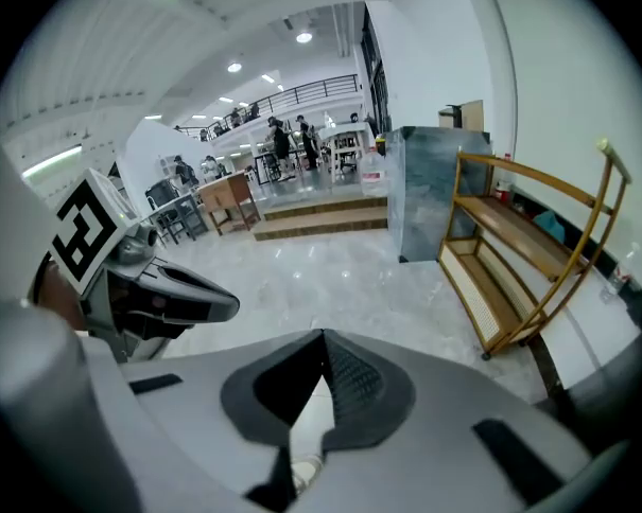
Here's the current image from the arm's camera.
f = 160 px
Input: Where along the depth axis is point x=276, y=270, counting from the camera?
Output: 49.6 in.
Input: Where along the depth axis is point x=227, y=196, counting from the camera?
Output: 74.8 in.
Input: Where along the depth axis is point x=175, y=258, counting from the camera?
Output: 80.0 in.
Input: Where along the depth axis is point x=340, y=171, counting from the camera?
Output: 119.2 in.
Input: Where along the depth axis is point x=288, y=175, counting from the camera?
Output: 153.7 in.
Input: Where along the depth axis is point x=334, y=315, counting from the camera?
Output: 32.6 in.
